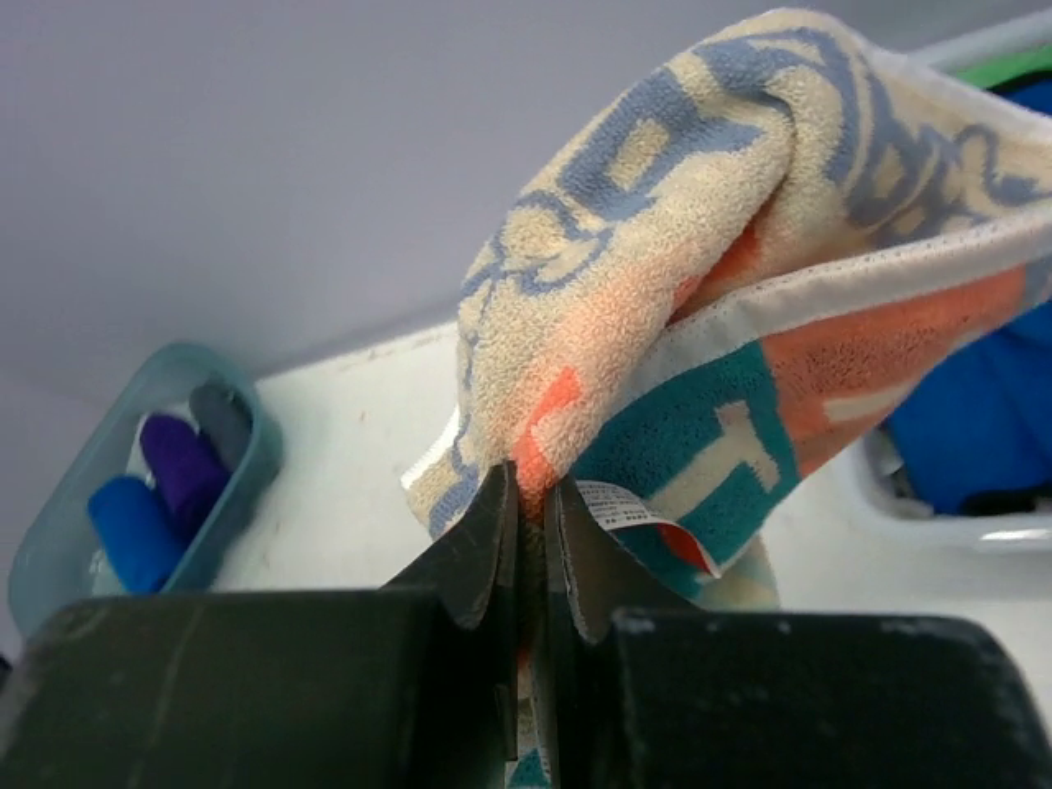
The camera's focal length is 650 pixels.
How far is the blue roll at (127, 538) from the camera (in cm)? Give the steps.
Physical size ~ 7.2 cm
Endpoints: (104, 549), (166, 520)
Apparent size = sqrt((166 - 104)**2 + (549 - 520)**2) = 68 px
Depth = focal length * physical size / apparent size = 650 * 7.2 / 68 = 68.8 cm
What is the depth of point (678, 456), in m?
0.15
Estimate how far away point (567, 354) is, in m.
0.12
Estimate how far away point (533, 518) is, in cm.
12.5
